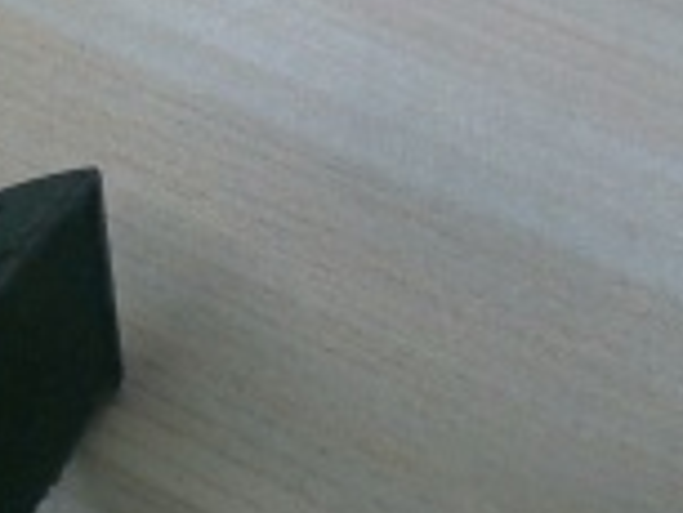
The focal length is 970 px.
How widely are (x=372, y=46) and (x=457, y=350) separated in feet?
0.132

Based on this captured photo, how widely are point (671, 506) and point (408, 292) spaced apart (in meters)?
0.035

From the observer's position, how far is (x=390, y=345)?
0.106 m

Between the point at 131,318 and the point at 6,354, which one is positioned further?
the point at 131,318

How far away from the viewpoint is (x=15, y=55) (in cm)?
12.4

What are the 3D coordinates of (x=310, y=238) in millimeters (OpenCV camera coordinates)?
(-3, -2, 111)

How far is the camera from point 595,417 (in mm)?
100

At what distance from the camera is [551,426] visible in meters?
0.101

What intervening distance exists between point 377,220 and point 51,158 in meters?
0.040

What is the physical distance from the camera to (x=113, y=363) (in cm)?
10.5

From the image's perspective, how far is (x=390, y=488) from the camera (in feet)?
0.329

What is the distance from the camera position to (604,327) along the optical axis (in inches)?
4.08

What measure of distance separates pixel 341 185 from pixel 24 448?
0.160 ft

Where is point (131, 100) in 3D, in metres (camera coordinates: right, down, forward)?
(-0.025, -0.019, 0.120)

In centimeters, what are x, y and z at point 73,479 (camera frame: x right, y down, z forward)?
(-2.6, 2.2, 10.4)

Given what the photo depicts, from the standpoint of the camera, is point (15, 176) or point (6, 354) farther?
point (15, 176)

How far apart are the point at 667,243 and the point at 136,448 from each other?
0.200 ft

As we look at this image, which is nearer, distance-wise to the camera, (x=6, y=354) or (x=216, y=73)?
(x=6, y=354)

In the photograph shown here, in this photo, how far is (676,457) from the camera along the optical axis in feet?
0.322

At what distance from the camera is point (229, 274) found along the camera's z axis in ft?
0.363
